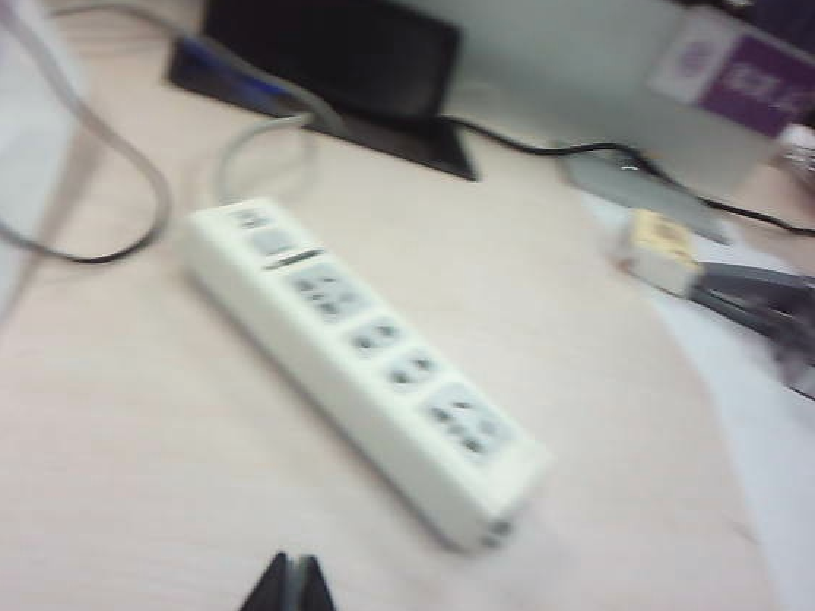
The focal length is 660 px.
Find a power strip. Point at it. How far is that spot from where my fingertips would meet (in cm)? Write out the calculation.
Where the fingertips would meet: at (295, 567), depth ≈ 9.5 cm
Power strip: at (466, 464), depth ≈ 26.0 cm
Ahead = object depth - fingertip depth = 26.0 - 9.5 = 16.5 cm
Right of the fingertips ≈ 5.1 cm
Down from the fingertips ≈ 2.6 cm
Straight-line distance = √(ahead² + right² + down²) = √(16.5² + 5.1² + 2.6²) = 17.5 cm
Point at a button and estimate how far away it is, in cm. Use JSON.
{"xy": [270, 241], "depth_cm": 32.4}
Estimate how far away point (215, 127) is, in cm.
46.4
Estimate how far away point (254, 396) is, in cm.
29.3
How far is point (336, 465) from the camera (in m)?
0.281
